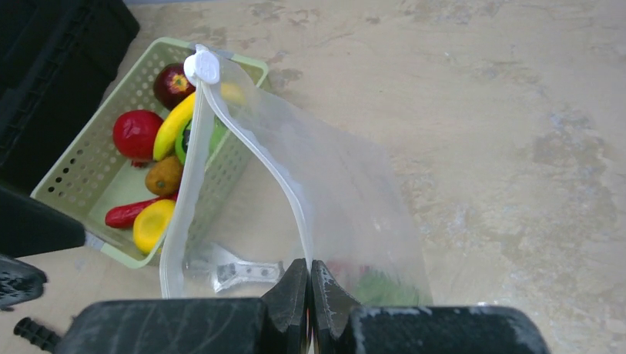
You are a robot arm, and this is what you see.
pixel column 272, row 81 depth estimate (centimeters): 53.5
depth to pixel column 73, row 35 (centimeters): 50.6
shallower of pixel column 112, row 195 and pixel column 499, row 241: pixel column 499, row 241
measured depth of pixel column 420, row 15 (centimeters): 53.5
pixel column 497, row 245 distance from viewpoint (centimeters): 37.0
pixel column 112, row 195 → pixel column 420, row 15 length (centimeters): 55.5
pixel column 587, row 260 distance from viewpoint (centimeters): 34.6
pixel column 497, row 245 to pixel column 272, row 81 straight line (centimeters): 39.0
